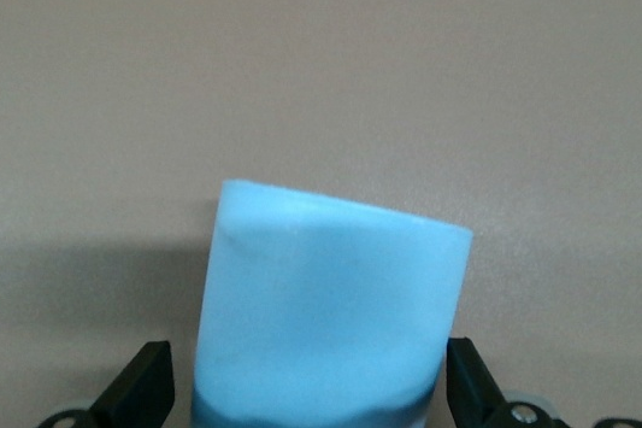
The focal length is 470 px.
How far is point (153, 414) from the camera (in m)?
0.13
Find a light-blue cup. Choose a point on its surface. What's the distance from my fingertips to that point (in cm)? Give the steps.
Where the fingertips would meet: pixel (310, 350), depth ≈ 16.4 cm
Light-blue cup: pixel (331, 293), depth ≈ 11.4 cm
Forward = object depth - fingertip depth = 11.4 - 16.4 = -5.0 cm
Right of the fingertips ≈ 0.8 cm
Down from the fingertips ≈ -3.2 cm
Distance = sqrt(forward^2 + right^2 + down^2) = sqrt((-5.0)^2 + 0.8^2 + (-3.2)^2) = 6.0 cm
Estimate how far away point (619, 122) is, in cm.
19.1
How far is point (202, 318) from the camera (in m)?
0.13
